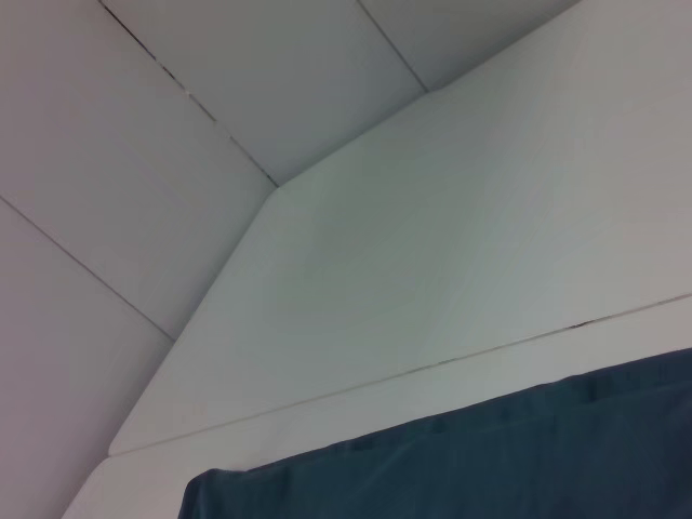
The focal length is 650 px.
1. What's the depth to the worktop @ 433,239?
65.0 centimeters
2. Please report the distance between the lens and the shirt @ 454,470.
40.6 centimeters
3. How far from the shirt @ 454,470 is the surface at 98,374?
67.7 centimeters
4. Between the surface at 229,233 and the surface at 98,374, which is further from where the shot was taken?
the surface at 229,233
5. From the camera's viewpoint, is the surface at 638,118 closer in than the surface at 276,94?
yes
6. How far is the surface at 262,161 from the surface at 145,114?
23.4 centimeters
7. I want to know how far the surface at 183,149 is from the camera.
112.7 centimeters
